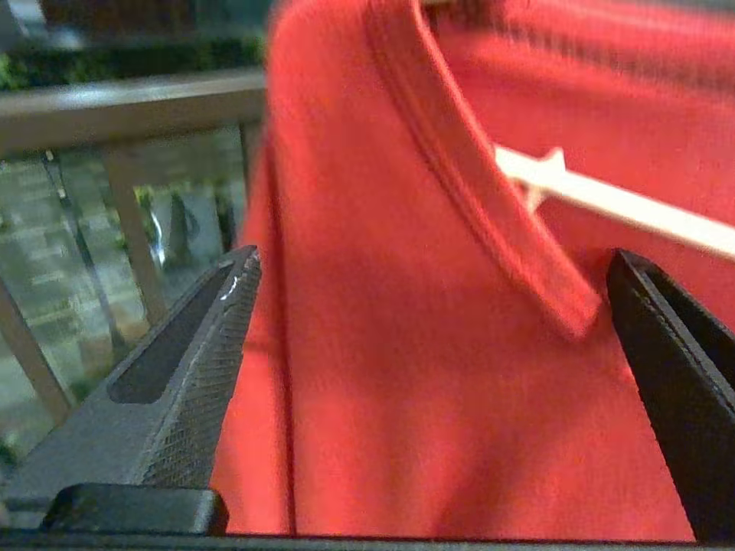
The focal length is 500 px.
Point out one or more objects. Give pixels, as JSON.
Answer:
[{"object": "garment", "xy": [390, 383]}]

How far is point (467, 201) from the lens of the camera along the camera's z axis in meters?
0.137

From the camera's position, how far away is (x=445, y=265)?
0.463ft

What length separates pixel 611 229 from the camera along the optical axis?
0.447 feet

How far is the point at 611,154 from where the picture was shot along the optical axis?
5.31 inches

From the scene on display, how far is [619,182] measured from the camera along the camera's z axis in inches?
5.31

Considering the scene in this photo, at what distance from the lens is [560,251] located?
0.451 ft

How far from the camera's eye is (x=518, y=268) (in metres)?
0.140

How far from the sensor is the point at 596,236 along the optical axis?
13.7 centimetres
